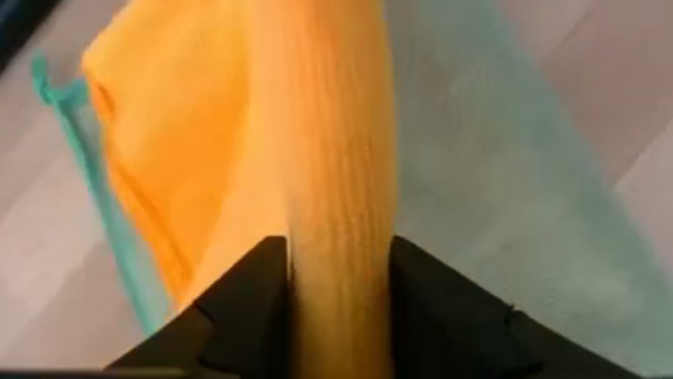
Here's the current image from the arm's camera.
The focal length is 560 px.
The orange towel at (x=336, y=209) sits 0.8 in from the gripper's fingertips.
